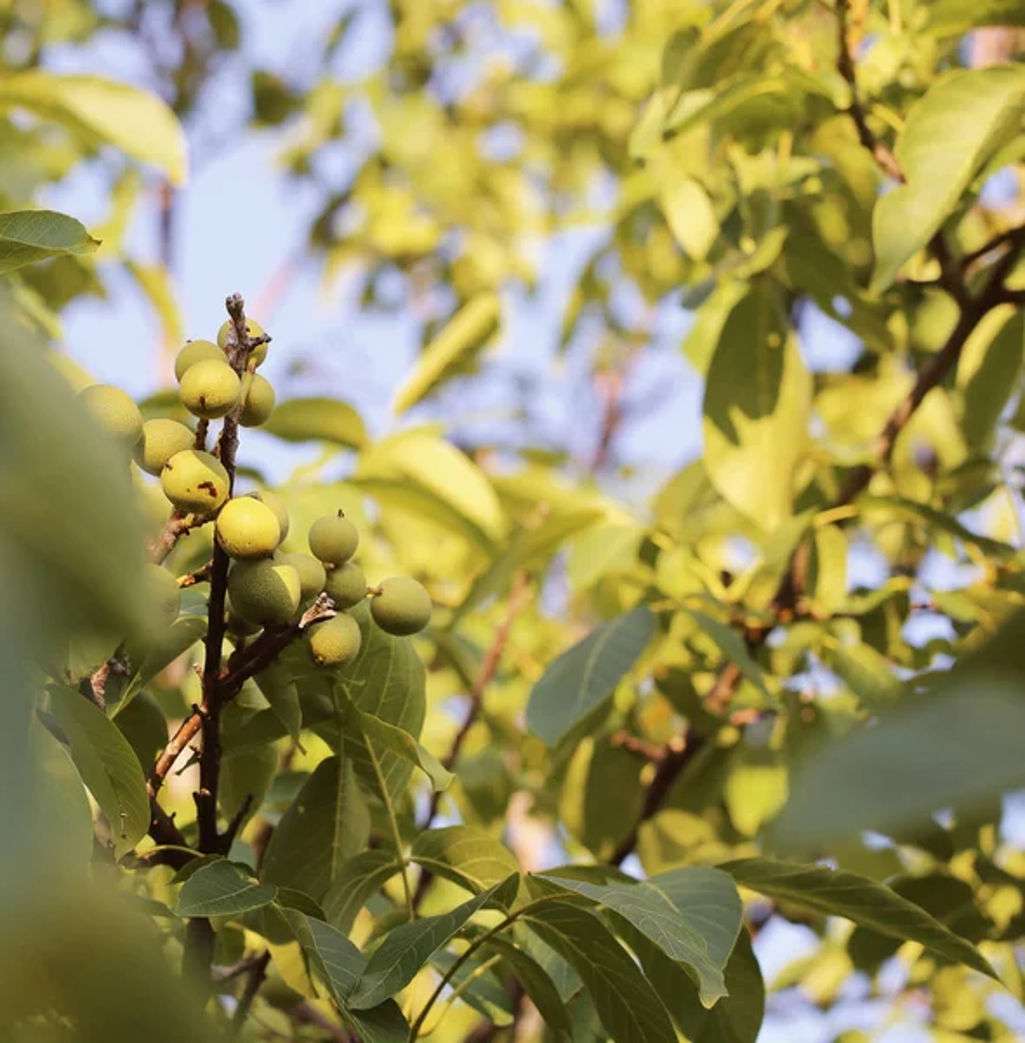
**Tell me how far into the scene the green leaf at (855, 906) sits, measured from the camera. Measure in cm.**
127.9 cm, roughly.

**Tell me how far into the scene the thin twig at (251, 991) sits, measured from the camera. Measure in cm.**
136.4 cm, roughly.

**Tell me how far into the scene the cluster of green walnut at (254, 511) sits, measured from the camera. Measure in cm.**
113.5 cm, roughly.

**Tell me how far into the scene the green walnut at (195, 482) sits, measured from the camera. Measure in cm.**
114.1 cm, roughly.

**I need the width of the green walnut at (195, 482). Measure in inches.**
Approximately 1.5 in.

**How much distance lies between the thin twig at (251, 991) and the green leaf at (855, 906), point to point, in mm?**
That's roughly 403 mm.

